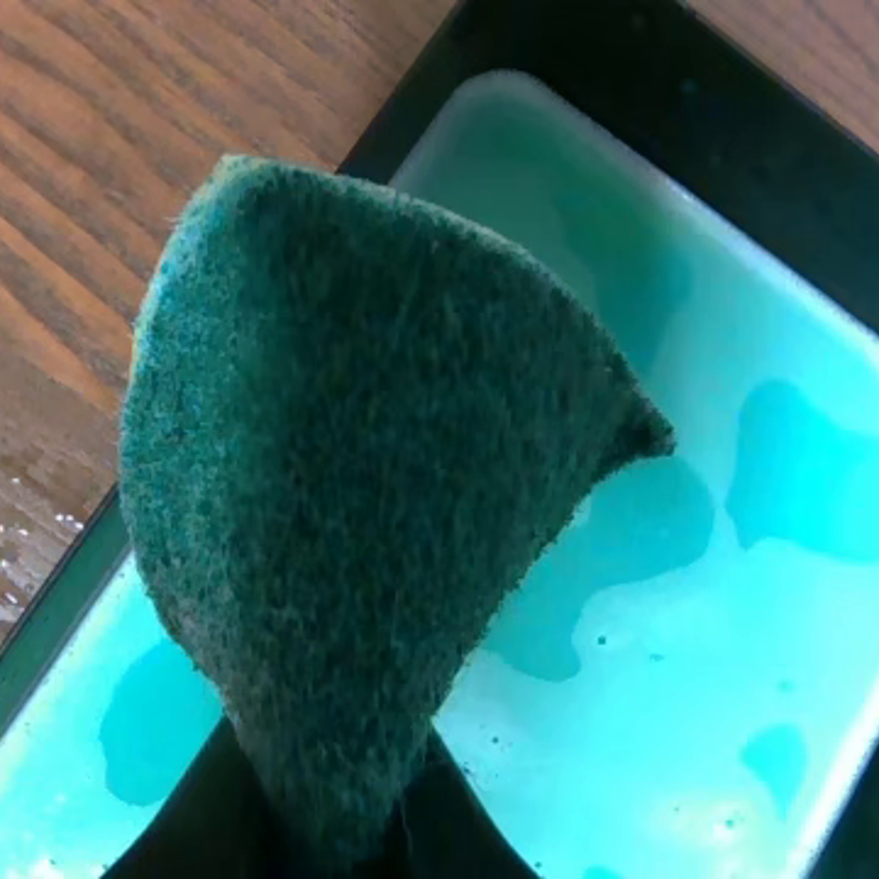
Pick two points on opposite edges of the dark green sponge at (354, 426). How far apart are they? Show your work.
Physical span ≈ 4.9 cm
Opposite edges: (189, 652), (494, 237)
Apparent span = sqrt((494 - 189)^2 + (652 - 237)^2) = 515 px
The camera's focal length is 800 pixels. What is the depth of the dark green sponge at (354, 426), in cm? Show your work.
Depth = focal length * physical span / apparent span = 800 * 4.9 / 515 = 7.6 cm
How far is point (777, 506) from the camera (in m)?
0.191
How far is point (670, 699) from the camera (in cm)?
18.4
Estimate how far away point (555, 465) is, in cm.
7.6
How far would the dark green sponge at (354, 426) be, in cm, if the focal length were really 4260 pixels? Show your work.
Depth = focal length * physical span / apparent span = 4260 * 4.9 / 515 = 40.5 cm
